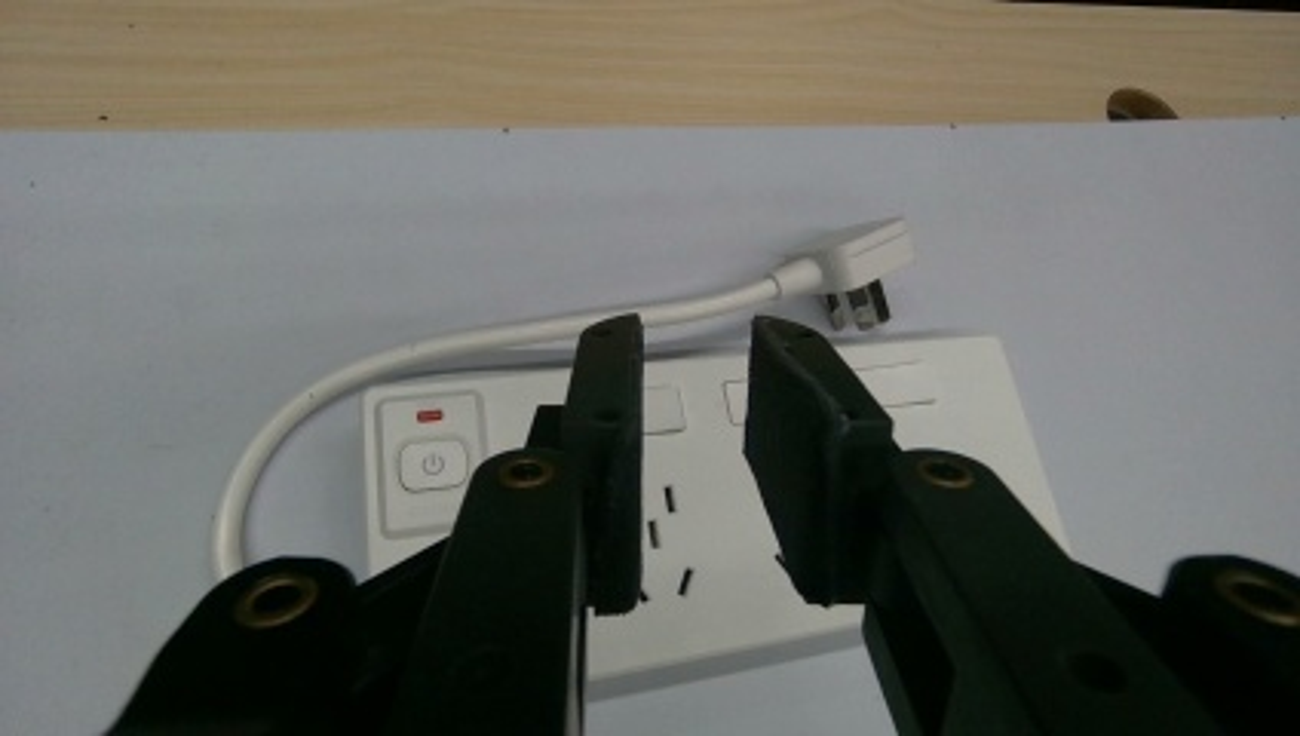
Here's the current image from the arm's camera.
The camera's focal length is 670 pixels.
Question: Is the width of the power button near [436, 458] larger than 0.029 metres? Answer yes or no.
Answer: No

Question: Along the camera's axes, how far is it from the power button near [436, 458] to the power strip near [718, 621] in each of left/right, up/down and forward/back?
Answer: 0.077 metres to the right, then 0.046 metres down, then 0.003 metres forward

